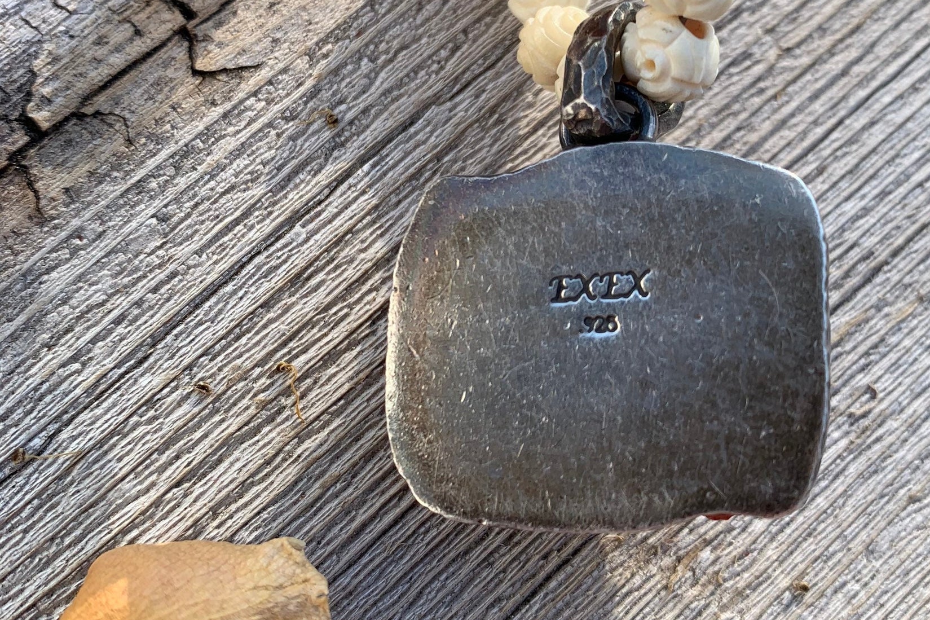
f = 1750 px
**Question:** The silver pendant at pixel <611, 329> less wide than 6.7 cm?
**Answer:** Yes

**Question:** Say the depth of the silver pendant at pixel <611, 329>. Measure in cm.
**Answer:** 13.0

